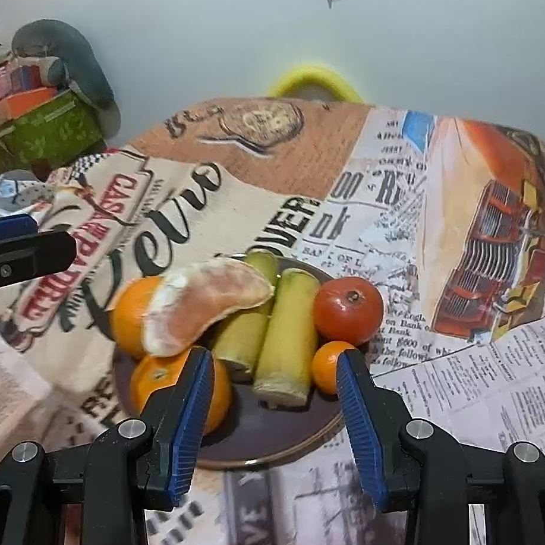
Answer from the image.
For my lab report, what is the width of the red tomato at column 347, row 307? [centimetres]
4.7 centimetres.

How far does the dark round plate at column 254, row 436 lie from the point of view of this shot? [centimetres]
22.0 centimetres.

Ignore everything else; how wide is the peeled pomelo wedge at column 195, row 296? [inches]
1.7 inches.

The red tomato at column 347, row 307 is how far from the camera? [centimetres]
23.3 centimetres.

